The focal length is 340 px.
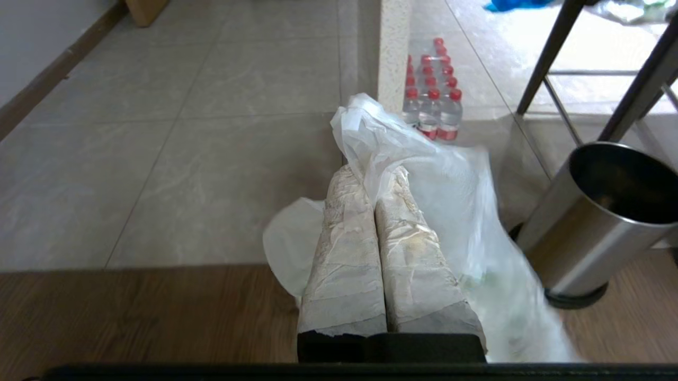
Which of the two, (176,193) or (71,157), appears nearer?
(176,193)

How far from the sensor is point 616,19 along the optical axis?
1.69m

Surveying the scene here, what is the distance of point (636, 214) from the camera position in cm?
67.0

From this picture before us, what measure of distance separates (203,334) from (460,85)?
1221mm

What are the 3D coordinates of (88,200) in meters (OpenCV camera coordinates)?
(-0.741, 0.020, 1.004)

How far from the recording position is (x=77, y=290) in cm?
81.7

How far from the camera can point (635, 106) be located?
0.71 m

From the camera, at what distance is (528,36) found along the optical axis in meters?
1.60

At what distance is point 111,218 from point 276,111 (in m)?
0.63

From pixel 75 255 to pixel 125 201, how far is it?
18.8cm

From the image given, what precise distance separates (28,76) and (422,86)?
149.6cm

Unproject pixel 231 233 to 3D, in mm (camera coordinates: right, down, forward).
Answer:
(-287, 106, 909)

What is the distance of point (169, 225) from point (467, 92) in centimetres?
113.1

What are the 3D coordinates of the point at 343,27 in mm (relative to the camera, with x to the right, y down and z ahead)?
(20, -828, 1702)

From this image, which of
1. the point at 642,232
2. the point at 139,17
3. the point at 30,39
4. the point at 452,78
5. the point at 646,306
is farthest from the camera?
the point at 139,17

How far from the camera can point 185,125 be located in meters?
1.23

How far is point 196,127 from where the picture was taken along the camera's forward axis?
47.81 inches

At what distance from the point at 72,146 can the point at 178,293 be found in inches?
30.10

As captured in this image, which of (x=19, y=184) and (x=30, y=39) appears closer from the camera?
(x=19, y=184)

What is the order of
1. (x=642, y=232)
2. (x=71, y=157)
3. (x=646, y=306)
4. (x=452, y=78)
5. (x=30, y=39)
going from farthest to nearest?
(x=30, y=39) → (x=71, y=157) → (x=452, y=78) → (x=646, y=306) → (x=642, y=232)

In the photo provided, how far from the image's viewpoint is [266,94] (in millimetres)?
1337

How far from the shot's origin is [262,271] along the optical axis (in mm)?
831

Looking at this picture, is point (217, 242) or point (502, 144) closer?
point (217, 242)
